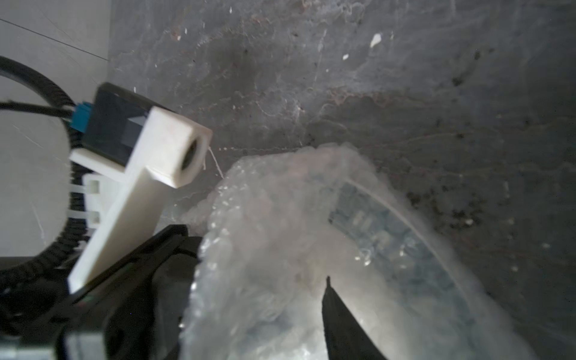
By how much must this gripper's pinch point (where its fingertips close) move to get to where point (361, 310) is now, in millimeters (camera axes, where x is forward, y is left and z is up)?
(13, -43, -15)

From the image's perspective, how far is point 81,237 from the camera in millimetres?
107

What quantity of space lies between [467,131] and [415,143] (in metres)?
0.019

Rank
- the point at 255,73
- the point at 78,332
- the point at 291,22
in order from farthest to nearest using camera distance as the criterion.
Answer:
the point at 255,73 → the point at 291,22 → the point at 78,332

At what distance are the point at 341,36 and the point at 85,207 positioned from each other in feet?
0.554

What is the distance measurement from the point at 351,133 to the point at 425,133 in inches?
1.39

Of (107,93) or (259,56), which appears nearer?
(107,93)

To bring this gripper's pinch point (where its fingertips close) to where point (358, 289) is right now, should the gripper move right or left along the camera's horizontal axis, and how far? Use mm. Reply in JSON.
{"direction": "right", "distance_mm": 43}

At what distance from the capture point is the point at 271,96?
15.2 centimetres

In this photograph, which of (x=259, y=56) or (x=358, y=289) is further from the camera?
(x=259, y=56)

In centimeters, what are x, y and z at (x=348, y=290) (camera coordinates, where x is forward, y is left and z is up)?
(11.2, -3.8, -5.7)

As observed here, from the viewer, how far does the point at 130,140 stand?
3.65 inches

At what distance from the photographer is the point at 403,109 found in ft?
0.336

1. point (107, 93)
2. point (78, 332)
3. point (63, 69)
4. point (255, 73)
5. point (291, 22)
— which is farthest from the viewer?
point (63, 69)

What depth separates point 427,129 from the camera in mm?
97

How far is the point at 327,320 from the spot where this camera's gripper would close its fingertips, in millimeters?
22

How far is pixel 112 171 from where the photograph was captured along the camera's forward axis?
9.2 centimetres

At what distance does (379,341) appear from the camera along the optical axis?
0.338 ft

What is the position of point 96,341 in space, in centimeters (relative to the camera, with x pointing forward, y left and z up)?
(7.0, 6.4, -5.2)

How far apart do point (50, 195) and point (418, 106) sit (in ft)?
2.148

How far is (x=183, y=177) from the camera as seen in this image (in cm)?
9.9

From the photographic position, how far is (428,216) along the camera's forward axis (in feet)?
0.316

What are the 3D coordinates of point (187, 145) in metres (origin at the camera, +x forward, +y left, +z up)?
(0.092, 0.042, 0.015)

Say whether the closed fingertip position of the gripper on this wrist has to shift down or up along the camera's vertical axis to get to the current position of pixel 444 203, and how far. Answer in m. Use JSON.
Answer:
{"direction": "up", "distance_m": 0.040}

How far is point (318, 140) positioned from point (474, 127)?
0.073 metres

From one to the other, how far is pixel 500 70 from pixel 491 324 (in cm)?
9.7
